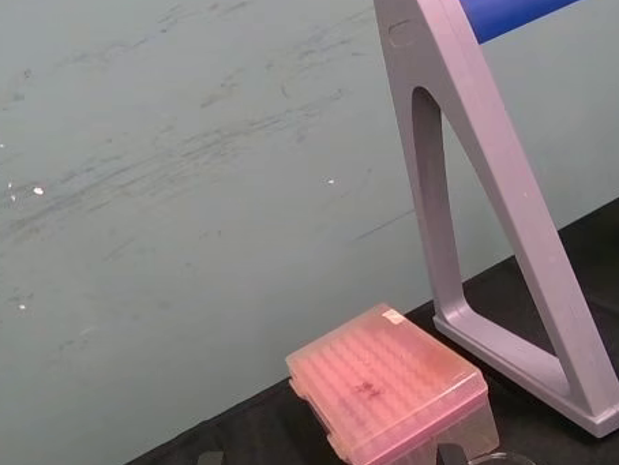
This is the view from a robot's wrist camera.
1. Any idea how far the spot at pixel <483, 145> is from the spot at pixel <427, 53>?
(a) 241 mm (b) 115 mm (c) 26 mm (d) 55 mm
(d) 55 mm
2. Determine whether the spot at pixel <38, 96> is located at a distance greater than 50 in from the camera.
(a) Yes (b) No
(b) No
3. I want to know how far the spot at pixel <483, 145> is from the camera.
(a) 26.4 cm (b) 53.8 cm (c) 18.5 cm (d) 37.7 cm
(a) 26.4 cm
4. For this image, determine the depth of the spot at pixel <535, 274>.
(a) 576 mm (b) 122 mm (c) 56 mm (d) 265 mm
(d) 265 mm
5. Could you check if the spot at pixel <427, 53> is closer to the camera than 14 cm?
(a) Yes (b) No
(b) No
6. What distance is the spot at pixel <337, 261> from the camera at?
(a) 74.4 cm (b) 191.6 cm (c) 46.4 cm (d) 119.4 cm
(a) 74.4 cm
